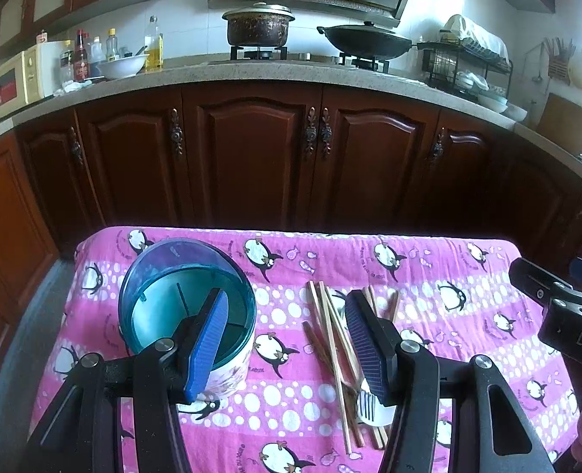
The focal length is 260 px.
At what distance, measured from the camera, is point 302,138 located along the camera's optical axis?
738mm

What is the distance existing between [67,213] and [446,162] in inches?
58.97

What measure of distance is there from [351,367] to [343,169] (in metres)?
0.65

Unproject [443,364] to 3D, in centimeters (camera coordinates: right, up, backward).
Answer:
(5.3, -4.4, -7.2)

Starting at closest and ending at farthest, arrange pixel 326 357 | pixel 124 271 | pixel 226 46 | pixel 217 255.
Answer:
pixel 217 255, pixel 326 357, pixel 124 271, pixel 226 46

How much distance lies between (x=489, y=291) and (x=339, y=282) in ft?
0.93

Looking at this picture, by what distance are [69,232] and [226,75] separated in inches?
37.52

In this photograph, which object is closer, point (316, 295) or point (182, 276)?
point (182, 276)

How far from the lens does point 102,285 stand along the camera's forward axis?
1.053 ft

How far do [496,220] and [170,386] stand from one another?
4.132 ft

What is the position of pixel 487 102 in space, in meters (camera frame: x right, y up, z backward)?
(0.893, 0.601, -0.829)

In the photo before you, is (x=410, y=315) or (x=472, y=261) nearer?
(x=410, y=315)

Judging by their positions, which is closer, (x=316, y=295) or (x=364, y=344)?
(x=364, y=344)

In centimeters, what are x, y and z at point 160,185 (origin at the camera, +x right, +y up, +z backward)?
(-43.5, 17.0, -79.1)

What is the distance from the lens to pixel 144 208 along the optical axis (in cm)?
83.9

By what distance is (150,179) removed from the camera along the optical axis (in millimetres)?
773

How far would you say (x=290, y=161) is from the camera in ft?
2.58

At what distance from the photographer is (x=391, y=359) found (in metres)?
0.07

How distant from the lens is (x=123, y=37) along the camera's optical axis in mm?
763

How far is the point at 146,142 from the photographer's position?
69.3 centimetres

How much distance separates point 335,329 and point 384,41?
909mm

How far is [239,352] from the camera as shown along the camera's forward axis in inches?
7.28

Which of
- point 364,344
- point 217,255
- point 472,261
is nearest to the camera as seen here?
point 364,344
